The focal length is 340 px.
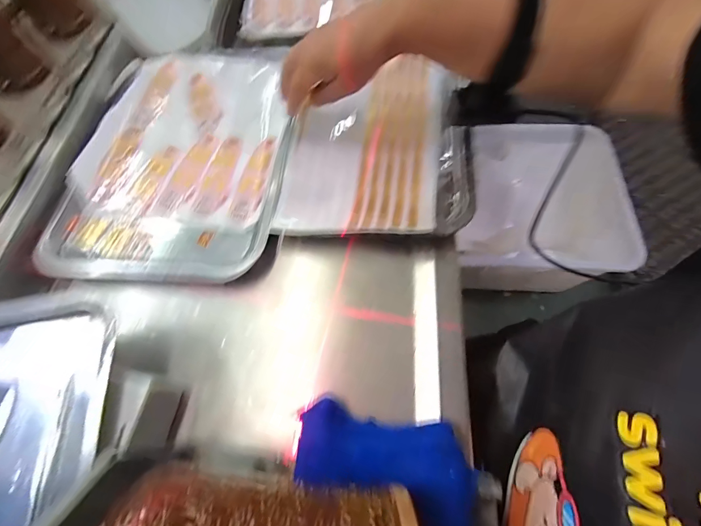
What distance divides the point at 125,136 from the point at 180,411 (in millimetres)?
361

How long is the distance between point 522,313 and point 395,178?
30.94 inches

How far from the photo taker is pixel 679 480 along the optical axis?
0.518 feet

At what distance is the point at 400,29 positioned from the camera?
0.932ft

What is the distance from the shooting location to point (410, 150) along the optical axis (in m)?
0.397

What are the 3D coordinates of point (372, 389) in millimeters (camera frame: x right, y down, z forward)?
(19, 107, 290)

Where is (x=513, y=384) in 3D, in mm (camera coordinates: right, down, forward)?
(144, 107, 301)

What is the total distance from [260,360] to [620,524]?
0.873 feet

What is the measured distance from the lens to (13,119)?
46.1 centimetres

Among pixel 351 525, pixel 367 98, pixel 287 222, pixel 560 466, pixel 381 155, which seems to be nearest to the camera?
pixel 351 525

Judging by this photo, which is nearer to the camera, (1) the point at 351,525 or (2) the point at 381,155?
(1) the point at 351,525

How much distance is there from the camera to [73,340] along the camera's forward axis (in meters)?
0.319

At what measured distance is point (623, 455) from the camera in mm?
181

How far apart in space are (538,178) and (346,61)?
85.9cm

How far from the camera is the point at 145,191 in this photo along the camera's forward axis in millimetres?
411

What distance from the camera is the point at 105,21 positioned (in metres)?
0.483

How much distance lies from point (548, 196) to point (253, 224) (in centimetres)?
92.2

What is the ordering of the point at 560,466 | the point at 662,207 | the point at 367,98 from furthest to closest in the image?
the point at 662,207 > the point at 367,98 > the point at 560,466

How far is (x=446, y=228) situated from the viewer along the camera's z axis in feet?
1.085

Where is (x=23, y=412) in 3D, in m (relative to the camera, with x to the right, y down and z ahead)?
(-0.283, 0.130, 0.297)

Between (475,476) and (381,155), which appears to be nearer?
(475,476)

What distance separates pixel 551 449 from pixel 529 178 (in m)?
0.907

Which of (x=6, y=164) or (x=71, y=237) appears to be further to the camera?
(x=6, y=164)
